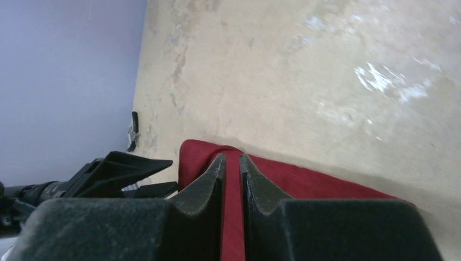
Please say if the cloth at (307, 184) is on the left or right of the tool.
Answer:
right
